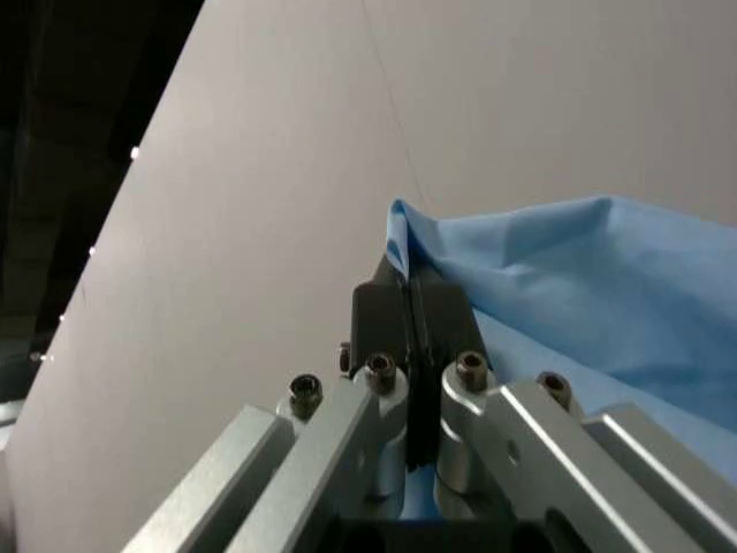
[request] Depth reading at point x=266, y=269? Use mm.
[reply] ~932 millimeters
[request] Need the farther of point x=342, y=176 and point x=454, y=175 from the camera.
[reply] point x=342, y=176
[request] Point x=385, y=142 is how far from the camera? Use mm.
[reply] ~694 millimeters
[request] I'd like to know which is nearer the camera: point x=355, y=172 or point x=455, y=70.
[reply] point x=455, y=70
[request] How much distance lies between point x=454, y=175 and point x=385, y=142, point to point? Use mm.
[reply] ~149 millimeters
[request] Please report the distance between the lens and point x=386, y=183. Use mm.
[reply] ~697 millimeters
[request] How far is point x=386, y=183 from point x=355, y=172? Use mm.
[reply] ~79 millimeters
